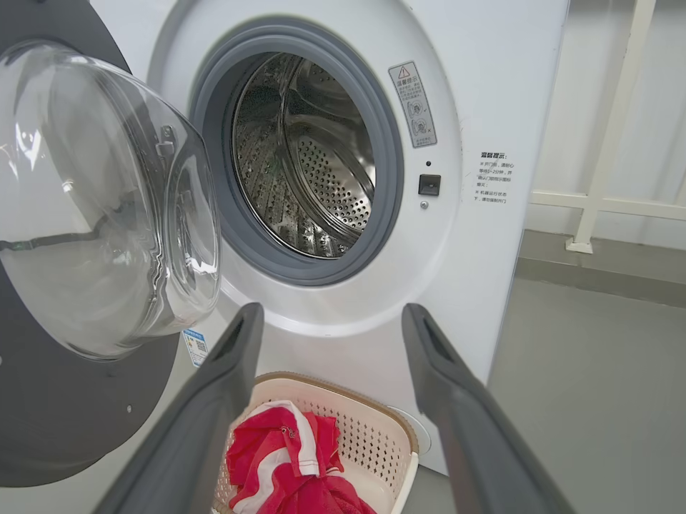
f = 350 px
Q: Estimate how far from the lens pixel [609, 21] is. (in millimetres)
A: 1089 millimetres.
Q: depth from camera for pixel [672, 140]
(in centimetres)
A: 111.9 centimetres.
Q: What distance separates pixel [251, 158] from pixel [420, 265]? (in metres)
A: 0.531 metres.
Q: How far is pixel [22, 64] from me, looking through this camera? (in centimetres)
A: 22.9 centimetres.
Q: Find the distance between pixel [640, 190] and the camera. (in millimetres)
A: 1200 millimetres.
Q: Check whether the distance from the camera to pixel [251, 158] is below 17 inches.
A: Nope.
